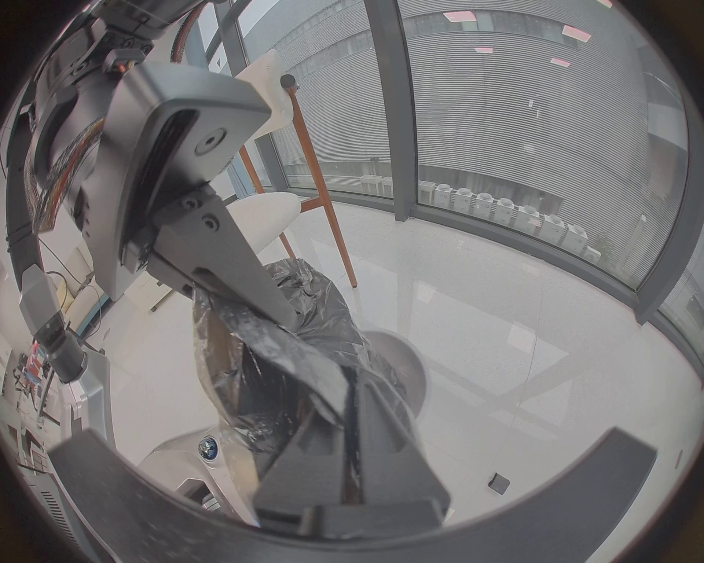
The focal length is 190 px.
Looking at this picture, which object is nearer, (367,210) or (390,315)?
(390,315)

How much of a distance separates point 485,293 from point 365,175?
3.394 feet

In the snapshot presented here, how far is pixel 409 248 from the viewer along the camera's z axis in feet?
2.976

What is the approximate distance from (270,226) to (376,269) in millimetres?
568

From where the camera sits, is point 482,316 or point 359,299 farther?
point 359,299

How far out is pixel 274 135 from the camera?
151.1 centimetres

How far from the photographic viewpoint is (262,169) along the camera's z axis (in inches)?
73.23

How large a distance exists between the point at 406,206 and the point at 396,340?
2.821 ft

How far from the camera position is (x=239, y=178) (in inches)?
83.05

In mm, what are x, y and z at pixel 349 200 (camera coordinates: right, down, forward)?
(-6, -631, 1390)

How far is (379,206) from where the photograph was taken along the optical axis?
1.230 m

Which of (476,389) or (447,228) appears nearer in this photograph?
(476,389)

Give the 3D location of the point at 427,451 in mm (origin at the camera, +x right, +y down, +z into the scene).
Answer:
(194, 425, 360)

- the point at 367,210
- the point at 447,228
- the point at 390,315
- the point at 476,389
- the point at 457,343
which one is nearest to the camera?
the point at 476,389

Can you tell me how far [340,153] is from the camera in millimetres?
1195

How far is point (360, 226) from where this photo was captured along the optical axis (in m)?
1.143

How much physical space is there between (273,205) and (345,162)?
1.049 meters

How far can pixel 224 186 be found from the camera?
2156 mm

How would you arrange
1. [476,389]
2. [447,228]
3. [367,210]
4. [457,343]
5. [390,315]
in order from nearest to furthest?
[476,389], [457,343], [390,315], [447,228], [367,210]

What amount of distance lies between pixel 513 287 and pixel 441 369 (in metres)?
0.471

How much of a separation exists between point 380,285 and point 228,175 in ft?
8.628

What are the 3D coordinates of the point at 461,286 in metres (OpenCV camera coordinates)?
(0.439, 0.013, 0.693)

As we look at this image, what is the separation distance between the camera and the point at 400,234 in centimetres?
100.6
